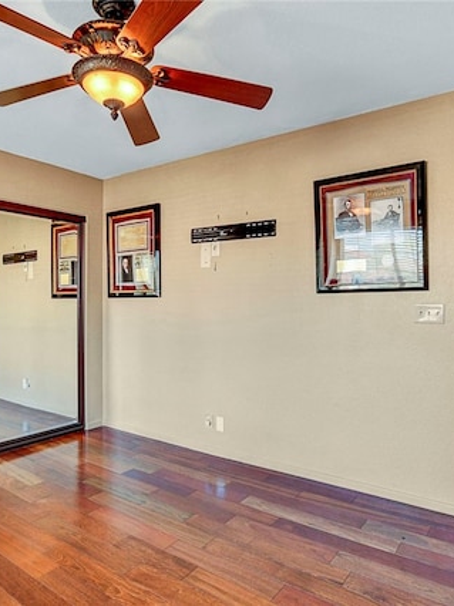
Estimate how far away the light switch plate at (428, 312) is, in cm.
257.2
